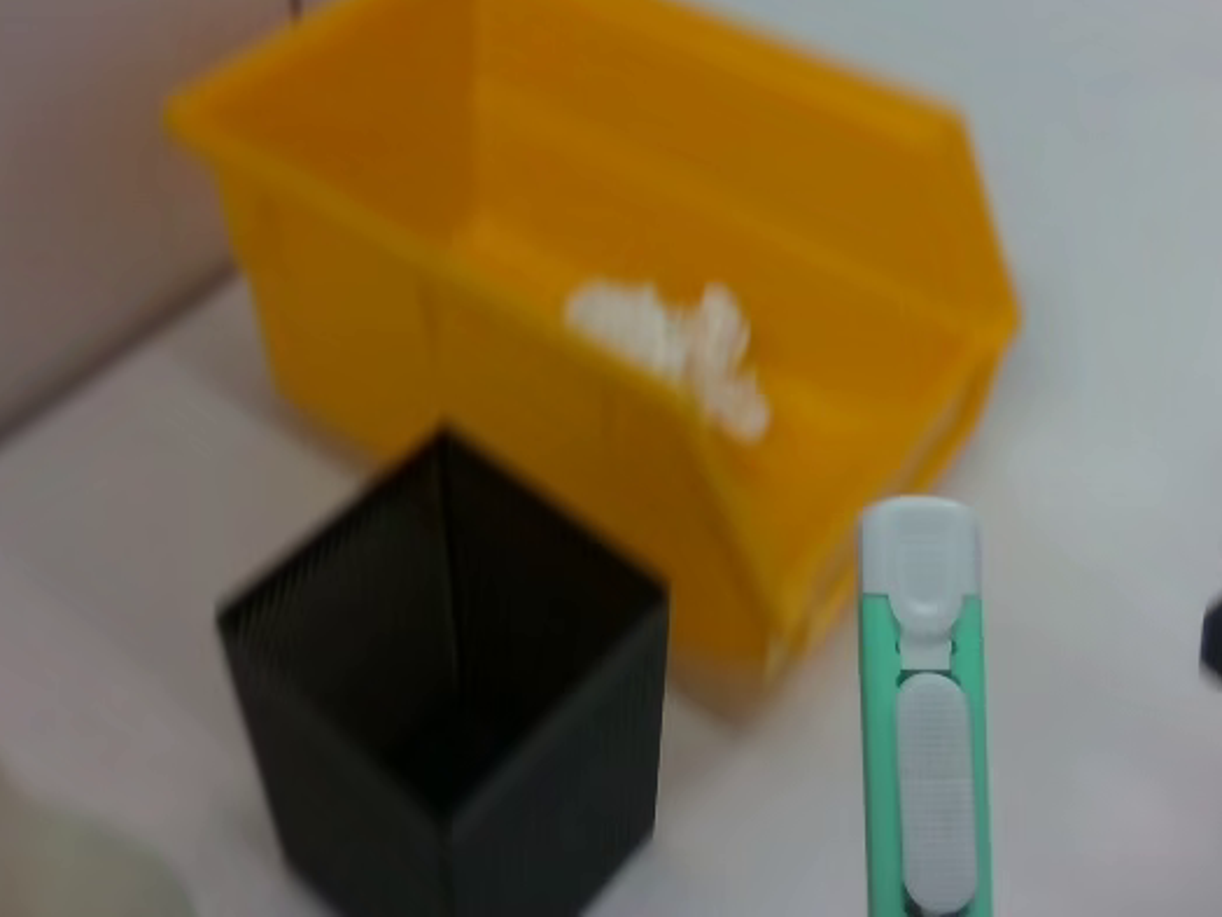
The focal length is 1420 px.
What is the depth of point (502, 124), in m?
0.496
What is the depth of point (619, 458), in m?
0.357
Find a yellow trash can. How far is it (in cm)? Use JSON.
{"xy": [626, 264], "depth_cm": 49.7}
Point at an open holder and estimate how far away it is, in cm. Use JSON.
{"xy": [451, 703], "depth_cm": 40.0}
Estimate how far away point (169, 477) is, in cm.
46.0
